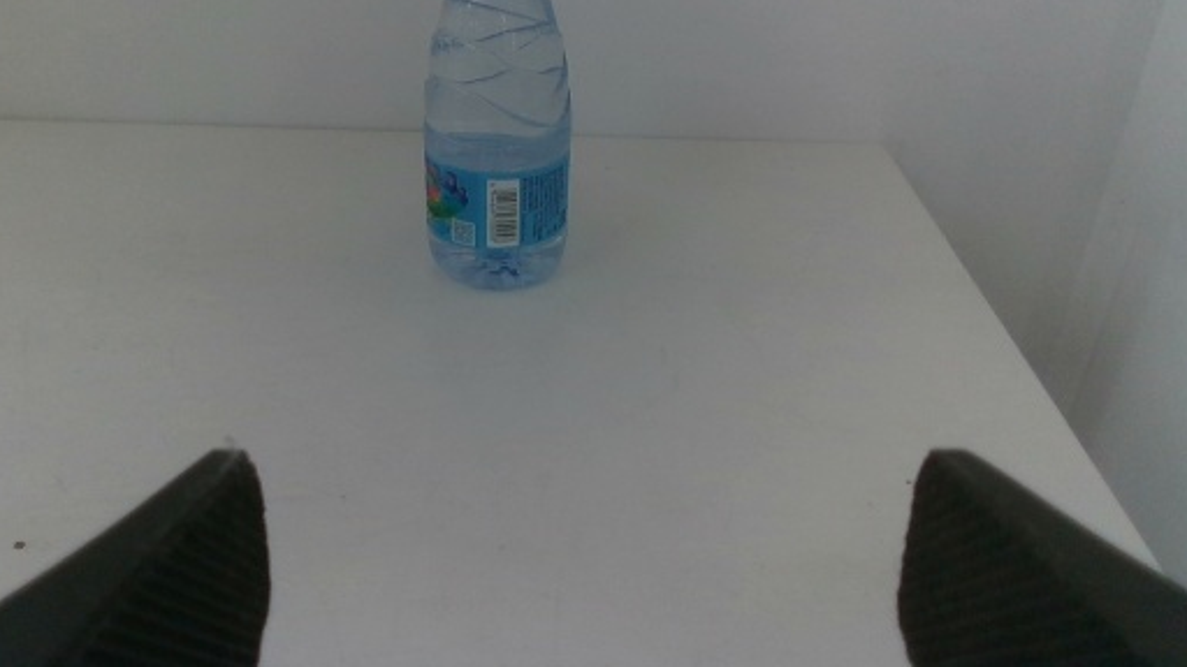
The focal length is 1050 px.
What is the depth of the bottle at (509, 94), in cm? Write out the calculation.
Physical span ~ 6.3 cm
Edges: (425, 94), (569, 94)
Span in the image = 569 - 425 = 144 px
Distance = focal length * physical span / span in the image = 1050 * 6.3 / 144 = 45.9 cm
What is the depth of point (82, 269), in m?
0.485
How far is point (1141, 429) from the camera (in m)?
0.609
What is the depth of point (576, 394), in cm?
41.2
